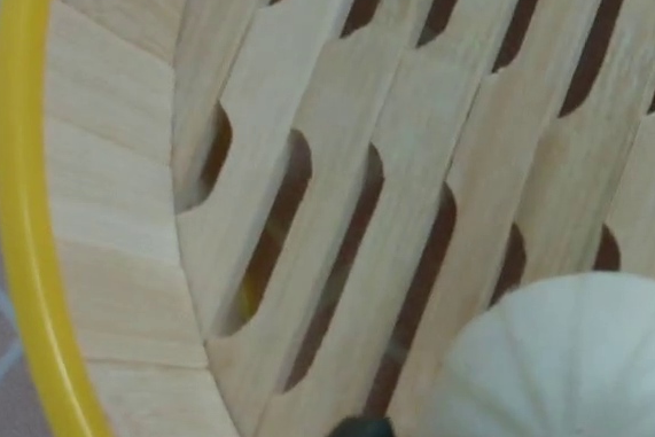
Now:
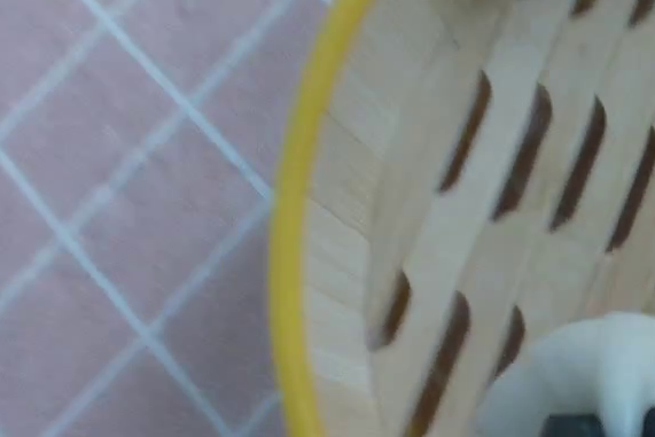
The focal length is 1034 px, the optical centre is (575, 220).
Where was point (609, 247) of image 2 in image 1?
[495, 64]
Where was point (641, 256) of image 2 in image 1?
[537, 74]
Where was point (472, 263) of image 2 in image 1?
[313, 92]
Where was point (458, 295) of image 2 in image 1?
[295, 134]
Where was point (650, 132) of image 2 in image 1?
out of view
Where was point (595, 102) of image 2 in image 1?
out of view
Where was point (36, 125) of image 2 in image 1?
out of view
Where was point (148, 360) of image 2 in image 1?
out of view
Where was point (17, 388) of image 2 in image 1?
out of view
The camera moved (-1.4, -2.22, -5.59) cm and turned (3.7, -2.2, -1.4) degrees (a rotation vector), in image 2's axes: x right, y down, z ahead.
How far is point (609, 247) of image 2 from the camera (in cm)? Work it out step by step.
Match in image 1: (495, 64)
Lens distortion: small
With the camera's turn undone = (495, 64) rotated by (-3.7, 2.2, 1.4) degrees = (538, 131)
Parallax in y = 131 - 247 = -116 px
Pixels from centre = 131 - 220 = -89 px
Depth = (focal length × move down - pixels from centre × move ahead) / parallax = (1034 × (-2.22) - (-89) × (-5.59)) / (-116) = (-2295.48 - 497.51) / (-116) = -2792.99 / (-116) = 24.1 cm
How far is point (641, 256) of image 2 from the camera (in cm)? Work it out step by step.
Match in image 1: (537, 74)
Lens distortion: small
With the camera's turn undone = (537, 74) rotated by (-3.7, 2.2, 1.4) degrees = (580, 141)
Parallax in y = 141 - 256 = -115 px
Pixels from centre = 141 - 220 = -79 px
Depth = (focal length × move down - pixels from centre × move ahead) / parallax = (1034 × (-2.22) - (-79) × (-5.59)) / (-115) = (-2295.48 - 441.61) / (-115) = -2737.09 / (-115) = 23.8 cm
